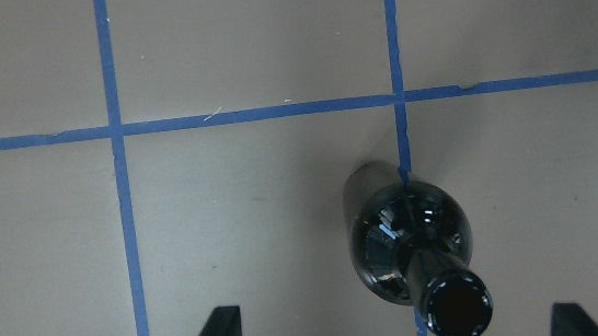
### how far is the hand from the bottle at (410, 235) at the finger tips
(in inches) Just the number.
4.4

